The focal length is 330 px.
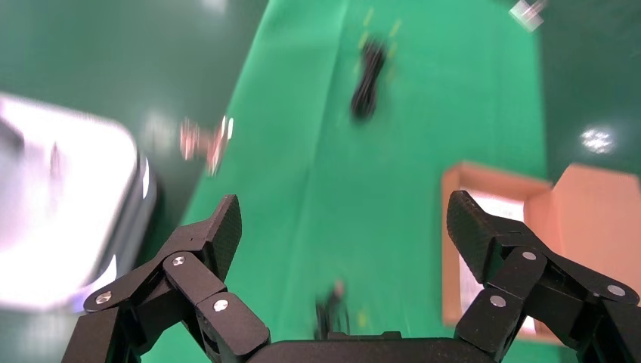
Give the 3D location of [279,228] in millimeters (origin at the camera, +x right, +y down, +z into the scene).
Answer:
(-60, 60, 462)

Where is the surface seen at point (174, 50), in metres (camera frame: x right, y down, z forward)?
(-0.230, -0.210, 0.510)

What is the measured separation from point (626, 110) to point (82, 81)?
1.099 metres

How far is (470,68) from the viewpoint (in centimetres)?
67.3

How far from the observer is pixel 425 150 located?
575 millimetres

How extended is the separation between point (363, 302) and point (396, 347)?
415mm

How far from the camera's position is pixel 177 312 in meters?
0.099

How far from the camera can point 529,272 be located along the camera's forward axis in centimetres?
9.1

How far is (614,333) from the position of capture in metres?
0.077

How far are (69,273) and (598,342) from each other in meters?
0.465

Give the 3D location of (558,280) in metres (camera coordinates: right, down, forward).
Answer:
(0.070, 0.028, 0.097)

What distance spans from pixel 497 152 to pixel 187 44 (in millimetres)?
575

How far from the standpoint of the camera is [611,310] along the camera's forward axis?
3.18 inches

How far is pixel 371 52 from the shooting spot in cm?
61.1

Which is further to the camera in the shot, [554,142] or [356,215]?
[554,142]

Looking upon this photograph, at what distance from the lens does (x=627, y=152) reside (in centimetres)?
71.9

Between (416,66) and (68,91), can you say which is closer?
(68,91)

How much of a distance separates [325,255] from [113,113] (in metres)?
0.355

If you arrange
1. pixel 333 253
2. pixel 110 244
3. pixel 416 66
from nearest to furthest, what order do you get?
pixel 110 244 < pixel 333 253 < pixel 416 66

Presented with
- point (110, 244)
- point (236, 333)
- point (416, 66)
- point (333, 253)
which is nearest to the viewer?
point (236, 333)

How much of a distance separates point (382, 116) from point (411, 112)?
60 mm

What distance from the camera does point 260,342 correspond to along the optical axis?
71mm
